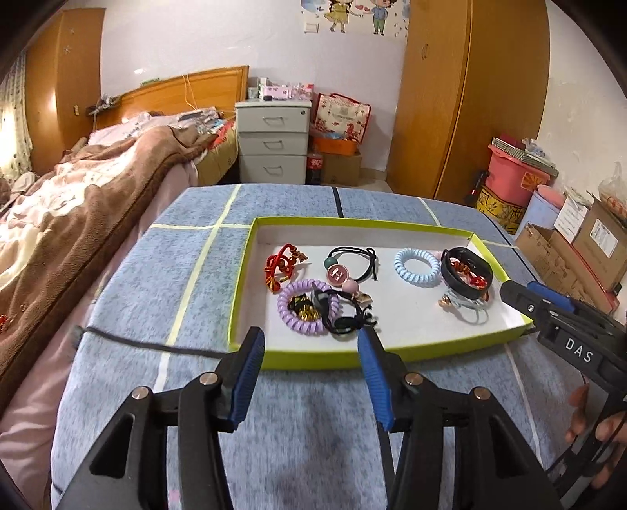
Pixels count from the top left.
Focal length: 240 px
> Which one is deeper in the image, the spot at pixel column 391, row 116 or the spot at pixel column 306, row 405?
The spot at pixel column 391, row 116 is deeper.
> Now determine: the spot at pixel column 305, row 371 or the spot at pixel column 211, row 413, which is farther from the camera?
The spot at pixel column 305, row 371, it's more distant.
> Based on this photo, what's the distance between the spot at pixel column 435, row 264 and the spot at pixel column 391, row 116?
~166.3 centimetres
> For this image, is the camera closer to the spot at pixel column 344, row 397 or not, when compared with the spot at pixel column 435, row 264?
Yep
